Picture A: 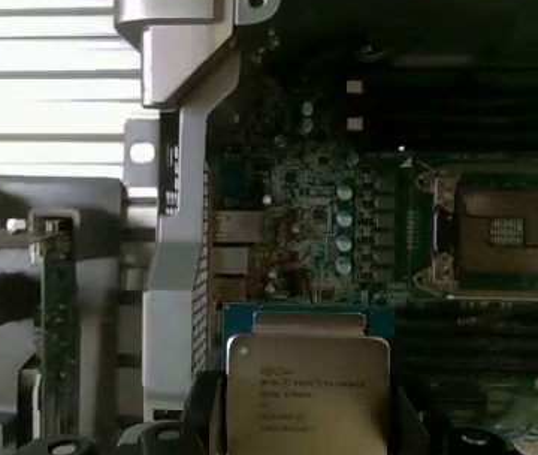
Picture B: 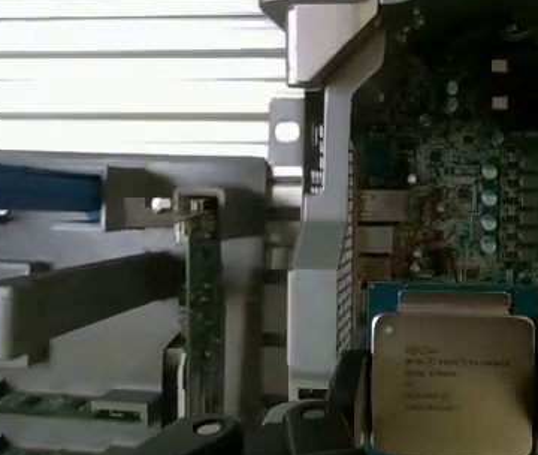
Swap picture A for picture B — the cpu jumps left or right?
right
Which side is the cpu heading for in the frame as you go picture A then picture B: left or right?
right
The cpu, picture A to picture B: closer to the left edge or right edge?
right edge
